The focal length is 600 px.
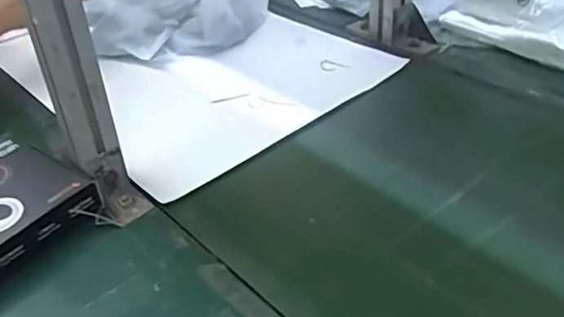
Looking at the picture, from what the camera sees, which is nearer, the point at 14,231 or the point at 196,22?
the point at 14,231

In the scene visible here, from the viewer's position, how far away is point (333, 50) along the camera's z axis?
0.836 metres

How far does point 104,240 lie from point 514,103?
464 mm

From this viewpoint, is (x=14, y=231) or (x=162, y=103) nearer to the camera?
(x=14, y=231)

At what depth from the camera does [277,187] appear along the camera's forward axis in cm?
59.7

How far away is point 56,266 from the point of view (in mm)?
530

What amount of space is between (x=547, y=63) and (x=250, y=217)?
1.404 ft

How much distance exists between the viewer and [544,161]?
60.1 centimetres

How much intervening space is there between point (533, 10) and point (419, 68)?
0.492ft

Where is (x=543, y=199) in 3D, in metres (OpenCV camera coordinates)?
(0.238, 0.038, 0.561)

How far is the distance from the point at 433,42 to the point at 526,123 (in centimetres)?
21.2

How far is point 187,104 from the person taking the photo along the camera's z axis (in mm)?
742

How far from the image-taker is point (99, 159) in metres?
0.580

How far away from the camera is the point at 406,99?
0.725 meters

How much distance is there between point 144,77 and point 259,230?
0.347 meters

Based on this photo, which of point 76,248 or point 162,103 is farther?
point 162,103

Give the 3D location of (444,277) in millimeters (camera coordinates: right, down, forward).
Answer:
(132, 98, 497)

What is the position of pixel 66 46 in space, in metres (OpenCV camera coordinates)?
(-0.189, -0.098, 0.520)

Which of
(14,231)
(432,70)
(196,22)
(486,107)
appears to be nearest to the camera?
(14,231)

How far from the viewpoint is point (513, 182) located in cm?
58.7

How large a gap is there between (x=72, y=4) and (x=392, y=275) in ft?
1.130

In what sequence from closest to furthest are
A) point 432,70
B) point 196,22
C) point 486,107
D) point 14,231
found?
point 14,231 → point 486,107 → point 432,70 → point 196,22

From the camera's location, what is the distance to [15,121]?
0.738 metres
